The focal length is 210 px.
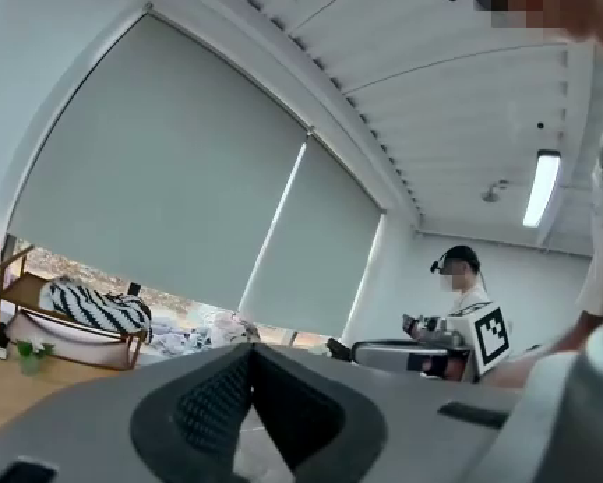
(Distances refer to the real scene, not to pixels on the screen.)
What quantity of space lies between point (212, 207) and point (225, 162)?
358 mm

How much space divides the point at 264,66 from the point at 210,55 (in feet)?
1.471

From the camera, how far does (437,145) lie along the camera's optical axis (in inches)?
82.05

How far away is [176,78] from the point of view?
1093 millimetres

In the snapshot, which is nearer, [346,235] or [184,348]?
[184,348]

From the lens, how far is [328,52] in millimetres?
1450

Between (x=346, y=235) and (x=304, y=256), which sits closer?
(x=304, y=256)

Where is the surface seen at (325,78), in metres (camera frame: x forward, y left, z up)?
(1.683, -0.287, 1.475)

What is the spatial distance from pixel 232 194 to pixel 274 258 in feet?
2.221

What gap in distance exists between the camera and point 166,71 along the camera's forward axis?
3.400ft

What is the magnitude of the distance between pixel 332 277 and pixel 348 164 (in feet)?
4.295

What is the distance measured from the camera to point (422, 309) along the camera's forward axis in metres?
3.092

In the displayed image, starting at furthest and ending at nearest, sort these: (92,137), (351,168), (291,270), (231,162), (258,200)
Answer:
1. (351,168)
2. (291,270)
3. (258,200)
4. (231,162)
5. (92,137)

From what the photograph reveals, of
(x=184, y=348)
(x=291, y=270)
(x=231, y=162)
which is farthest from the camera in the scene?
(x=291, y=270)

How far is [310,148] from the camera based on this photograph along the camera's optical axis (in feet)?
6.641

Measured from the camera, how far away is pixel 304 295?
216.8 cm

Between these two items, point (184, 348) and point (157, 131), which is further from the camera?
point (184, 348)

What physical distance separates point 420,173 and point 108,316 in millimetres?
3330

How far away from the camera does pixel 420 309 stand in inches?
121.84

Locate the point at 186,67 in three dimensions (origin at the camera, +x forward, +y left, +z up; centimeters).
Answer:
(112.3, 77.0, 130.0)

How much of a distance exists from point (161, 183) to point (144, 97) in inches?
24.54

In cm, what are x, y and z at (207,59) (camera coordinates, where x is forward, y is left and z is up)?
(121.3, 64.9, 143.4)

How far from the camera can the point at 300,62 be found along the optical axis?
146.7 cm
